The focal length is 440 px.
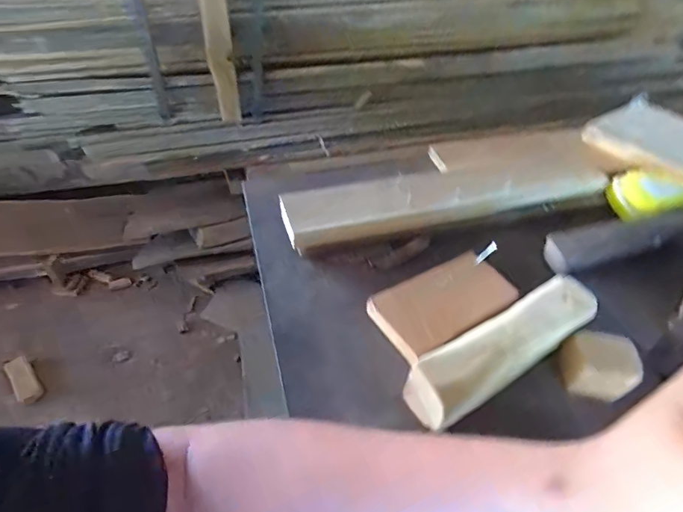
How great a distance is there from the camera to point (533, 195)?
50.8 centimetres

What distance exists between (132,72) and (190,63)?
17.6cm

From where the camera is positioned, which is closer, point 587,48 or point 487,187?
point 487,187

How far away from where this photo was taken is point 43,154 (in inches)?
59.84

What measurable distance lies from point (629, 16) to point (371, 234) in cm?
144.1

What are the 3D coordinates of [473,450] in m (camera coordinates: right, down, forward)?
(0.070, 0.102, 0.232)

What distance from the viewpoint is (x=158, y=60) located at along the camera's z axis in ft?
4.357

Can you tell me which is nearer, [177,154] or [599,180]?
[599,180]

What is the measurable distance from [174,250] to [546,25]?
1415mm

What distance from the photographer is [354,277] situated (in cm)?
44.7

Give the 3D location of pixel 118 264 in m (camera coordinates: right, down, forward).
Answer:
(-0.696, 0.027, 1.371)

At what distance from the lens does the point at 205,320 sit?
127.4 centimetres

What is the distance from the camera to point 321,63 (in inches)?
54.92

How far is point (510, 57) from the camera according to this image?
140.2 centimetres

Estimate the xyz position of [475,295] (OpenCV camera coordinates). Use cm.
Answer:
(13.0, 3.8, 42.1)

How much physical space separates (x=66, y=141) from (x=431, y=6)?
4.298ft

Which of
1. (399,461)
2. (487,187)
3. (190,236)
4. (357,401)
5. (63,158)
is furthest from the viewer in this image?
(63,158)

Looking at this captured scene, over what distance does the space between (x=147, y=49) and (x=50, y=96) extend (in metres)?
0.320

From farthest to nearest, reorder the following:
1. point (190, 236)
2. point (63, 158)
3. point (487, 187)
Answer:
1. point (63, 158)
2. point (190, 236)
3. point (487, 187)

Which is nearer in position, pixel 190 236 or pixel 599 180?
pixel 599 180

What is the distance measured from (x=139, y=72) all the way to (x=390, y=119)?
2.601 feet

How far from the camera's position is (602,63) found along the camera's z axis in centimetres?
146.0

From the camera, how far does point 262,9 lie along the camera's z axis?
130.4cm
